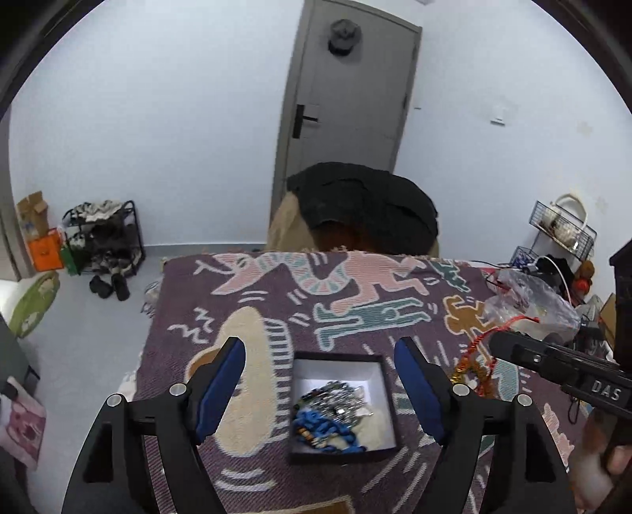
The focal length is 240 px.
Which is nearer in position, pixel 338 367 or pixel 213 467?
pixel 213 467

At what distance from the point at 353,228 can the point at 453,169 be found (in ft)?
3.060

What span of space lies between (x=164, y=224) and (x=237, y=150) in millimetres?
755

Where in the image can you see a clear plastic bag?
[529, 301]

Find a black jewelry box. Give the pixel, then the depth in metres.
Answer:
(312, 457), 0.172 metres

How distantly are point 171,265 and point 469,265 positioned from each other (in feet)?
2.494

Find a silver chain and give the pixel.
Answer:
(340,399)

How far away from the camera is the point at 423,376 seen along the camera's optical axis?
85mm

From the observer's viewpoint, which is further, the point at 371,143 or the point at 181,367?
the point at 371,143

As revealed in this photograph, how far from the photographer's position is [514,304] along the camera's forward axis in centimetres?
43.2

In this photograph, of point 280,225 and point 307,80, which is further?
point 307,80

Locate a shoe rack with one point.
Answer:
[105, 237]

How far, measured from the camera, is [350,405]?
250 mm

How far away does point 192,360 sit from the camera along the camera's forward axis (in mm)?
274

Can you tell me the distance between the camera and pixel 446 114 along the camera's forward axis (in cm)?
108.6

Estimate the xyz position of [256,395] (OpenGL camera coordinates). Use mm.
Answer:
(-74, -143, -258)

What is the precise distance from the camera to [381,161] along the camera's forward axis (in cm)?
166.3

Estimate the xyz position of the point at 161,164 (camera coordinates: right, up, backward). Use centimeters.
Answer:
(-104.6, 73.5, -125.3)

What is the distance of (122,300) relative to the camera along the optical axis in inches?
47.17

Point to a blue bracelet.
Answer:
(328,429)

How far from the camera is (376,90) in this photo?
1.302 meters

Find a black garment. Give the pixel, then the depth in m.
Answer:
(363, 214), 0.680 m

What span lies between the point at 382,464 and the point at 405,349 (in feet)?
0.664
